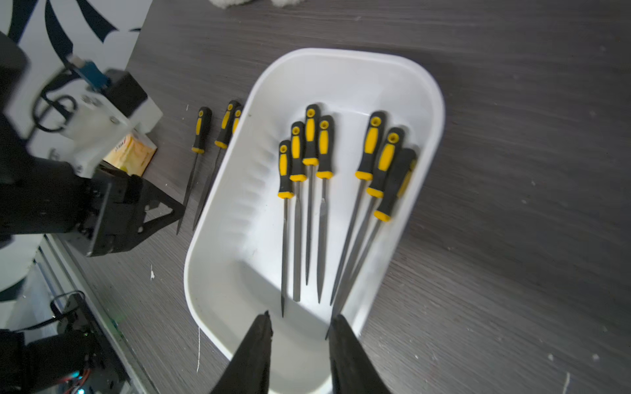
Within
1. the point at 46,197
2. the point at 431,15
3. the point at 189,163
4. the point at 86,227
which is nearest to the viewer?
the point at 46,197

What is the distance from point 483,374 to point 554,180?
0.14 metres

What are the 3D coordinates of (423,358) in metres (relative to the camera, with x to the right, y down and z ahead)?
(0.096, 0.119, 0.177)

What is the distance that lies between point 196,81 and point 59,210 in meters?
0.26

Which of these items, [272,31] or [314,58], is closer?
[314,58]

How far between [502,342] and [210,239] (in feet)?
0.82

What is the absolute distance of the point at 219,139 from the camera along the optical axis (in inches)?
11.64

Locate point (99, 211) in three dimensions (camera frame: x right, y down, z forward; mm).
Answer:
(-171, 10, 186)

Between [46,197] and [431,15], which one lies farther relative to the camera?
[431,15]

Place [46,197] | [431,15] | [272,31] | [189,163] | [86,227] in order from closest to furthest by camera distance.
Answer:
1. [46,197]
2. [86,227]
3. [431,15]
4. [272,31]
5. [189,163]

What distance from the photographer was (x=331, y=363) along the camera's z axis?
0.236 feet

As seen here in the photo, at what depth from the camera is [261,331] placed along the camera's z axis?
82mm

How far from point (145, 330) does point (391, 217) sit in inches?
14.49

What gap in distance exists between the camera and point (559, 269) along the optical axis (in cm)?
15.2

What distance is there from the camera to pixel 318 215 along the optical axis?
228mm

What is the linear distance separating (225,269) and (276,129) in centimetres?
15.2

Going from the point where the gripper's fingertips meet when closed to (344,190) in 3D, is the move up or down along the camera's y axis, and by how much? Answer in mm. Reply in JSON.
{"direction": "up", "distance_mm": 58}

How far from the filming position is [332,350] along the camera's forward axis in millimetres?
74

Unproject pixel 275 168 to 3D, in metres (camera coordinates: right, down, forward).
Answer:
(-0.033, -0.032, 0.253)

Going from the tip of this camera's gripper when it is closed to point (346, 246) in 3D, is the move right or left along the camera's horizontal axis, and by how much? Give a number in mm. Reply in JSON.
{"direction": "right", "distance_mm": 40}

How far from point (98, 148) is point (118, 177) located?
2.7 cm

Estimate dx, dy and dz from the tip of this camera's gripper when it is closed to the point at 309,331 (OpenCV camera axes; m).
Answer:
(0.005, 0.069, 0.118)

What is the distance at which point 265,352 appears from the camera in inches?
3.33

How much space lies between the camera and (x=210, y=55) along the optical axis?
1.148 feet

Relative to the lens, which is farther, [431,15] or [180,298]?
[180,298]

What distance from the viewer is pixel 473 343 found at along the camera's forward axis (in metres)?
0.17

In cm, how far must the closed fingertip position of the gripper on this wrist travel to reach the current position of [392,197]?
12.8
